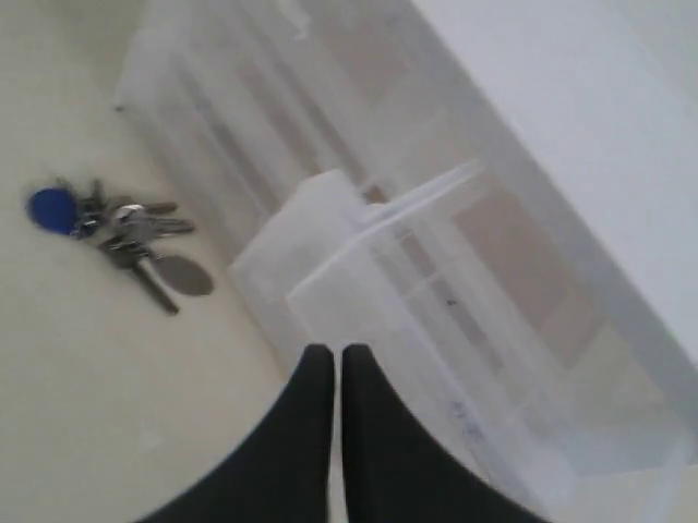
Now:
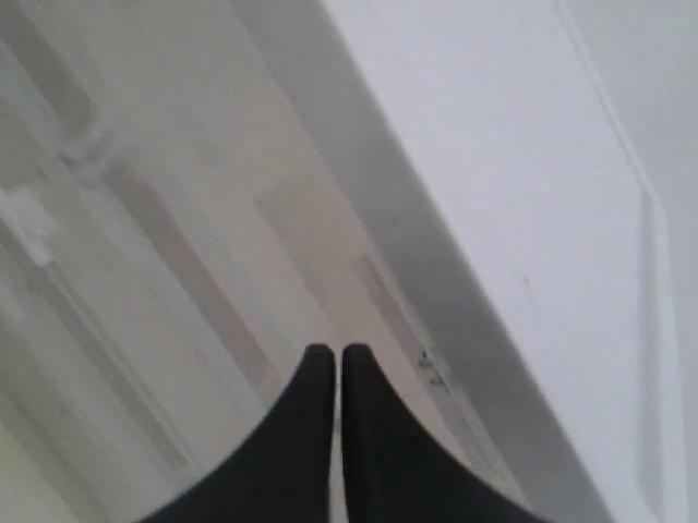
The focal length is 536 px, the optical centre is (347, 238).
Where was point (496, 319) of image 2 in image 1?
[600, 247]
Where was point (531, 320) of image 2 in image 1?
[627, 256]
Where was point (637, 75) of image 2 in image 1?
out of view
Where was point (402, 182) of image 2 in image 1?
[540, 176]
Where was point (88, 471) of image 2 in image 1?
hidden
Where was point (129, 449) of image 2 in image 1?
hidden
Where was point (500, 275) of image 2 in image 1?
[603, 228]
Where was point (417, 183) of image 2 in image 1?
[548, 176]
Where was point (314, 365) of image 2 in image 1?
on the gripper
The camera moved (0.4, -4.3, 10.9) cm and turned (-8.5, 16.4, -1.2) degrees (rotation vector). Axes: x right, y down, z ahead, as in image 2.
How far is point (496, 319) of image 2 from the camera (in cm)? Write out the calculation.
In image 1: (600, 247)
Lens distortion: small
Corrected for the turn = (600, 247) rotated by (8.5, -16.4, 1.2) degrees = (432, 173)
Shift in y = 173 - 319 = -146 px
Pixels from centre = 173 - 238 = -65 px
Depth = (focal length * move down - pixels from centre * move ahead) / shift = (536 * (-4.3) - (-65) * 10.9) / (-146) = (-2304.8 - (-708.5)) / (-146) = -1596.3 / (-146) = 10.9 cm
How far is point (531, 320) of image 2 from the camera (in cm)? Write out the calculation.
In image 1: (627, 256)
Lens distortion: small
Corrected for the turn = (627, 256) rotated by (8.5, -16.4, 1.2) degrees = (454, 182)
Shift in y = 182 - 320 = -138 px
Pixels from centre = 182 - 238 = -56 px
Depth = (focal length * move down - pixels from centre * move ahead) / shift = (536 * (-4.3) - (-56) * 10.9) / (-138) = (-2304.8 - (-610.4)) / (-138) = -1694.4 / (-138) = 12.3 cm
